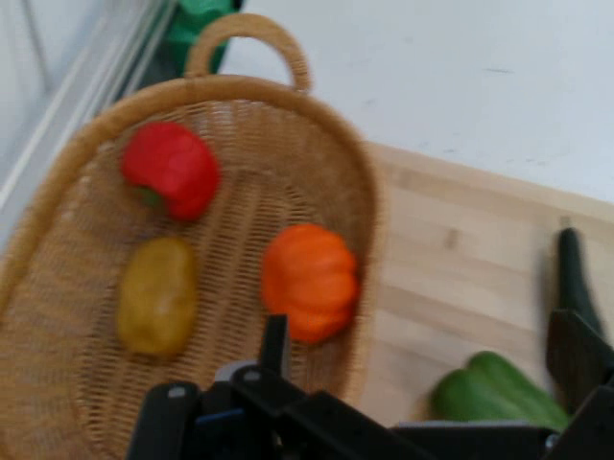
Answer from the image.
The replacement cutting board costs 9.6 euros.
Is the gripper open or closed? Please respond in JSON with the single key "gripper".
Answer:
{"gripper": "open"}
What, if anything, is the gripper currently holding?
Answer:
Nothing visible
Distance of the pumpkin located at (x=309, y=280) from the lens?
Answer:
about 15.1 inches
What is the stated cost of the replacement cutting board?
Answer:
9.6 euros
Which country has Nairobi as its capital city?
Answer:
Nairobi is the capital city of Kenya.
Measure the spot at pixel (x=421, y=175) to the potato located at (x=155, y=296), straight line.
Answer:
about 10.1 inches
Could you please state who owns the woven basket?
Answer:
The photo does not show who owns the basket, so I cannot tell.
